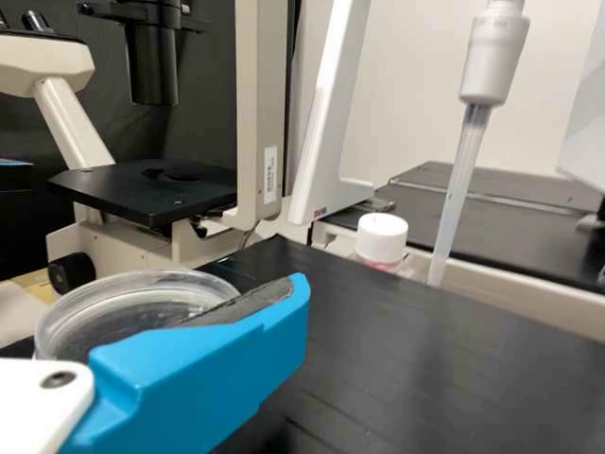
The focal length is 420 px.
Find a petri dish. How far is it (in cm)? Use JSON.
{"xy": [118, 306], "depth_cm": 22.9}
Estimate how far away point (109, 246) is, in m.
0.47
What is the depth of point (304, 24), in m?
1.34
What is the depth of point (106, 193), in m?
0.41
